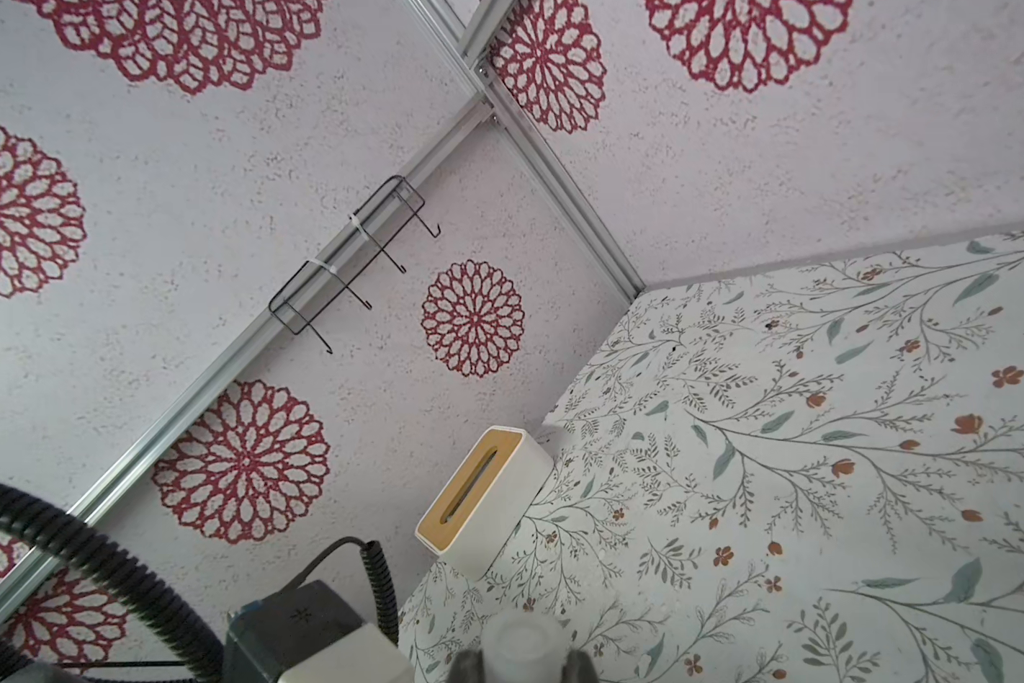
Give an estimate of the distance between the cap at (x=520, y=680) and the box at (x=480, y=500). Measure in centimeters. Around 50.1 cm
